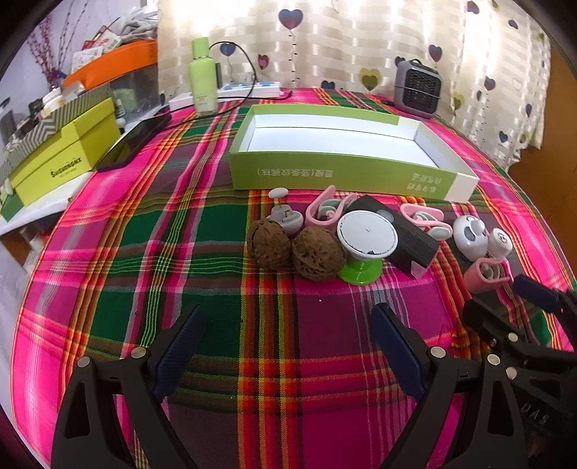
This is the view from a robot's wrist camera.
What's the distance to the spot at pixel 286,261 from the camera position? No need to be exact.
12 cm
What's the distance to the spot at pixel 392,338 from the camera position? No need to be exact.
8 cm
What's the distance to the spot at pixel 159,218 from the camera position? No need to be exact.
16 cm
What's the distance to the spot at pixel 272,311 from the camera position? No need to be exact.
12 cm
